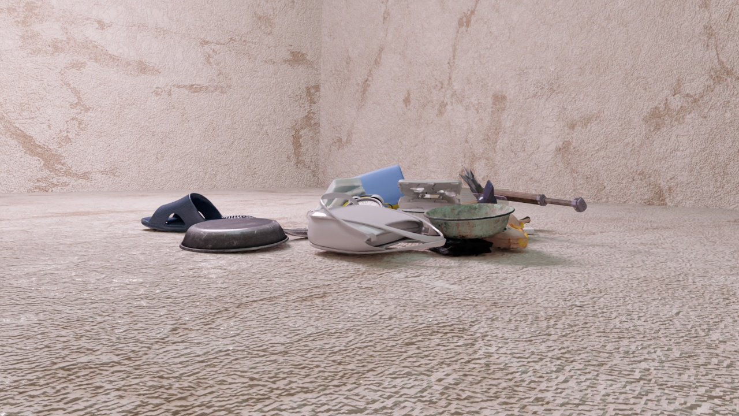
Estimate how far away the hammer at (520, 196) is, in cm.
114.6
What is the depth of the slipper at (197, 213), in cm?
113.7
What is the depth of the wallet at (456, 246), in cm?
92.8
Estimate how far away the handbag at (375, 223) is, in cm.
89.0
